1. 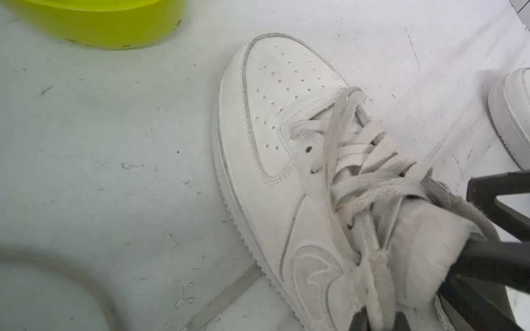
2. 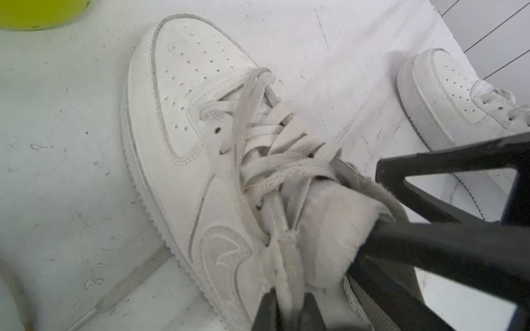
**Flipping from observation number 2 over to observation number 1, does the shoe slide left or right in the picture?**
right

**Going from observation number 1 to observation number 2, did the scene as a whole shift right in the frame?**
no

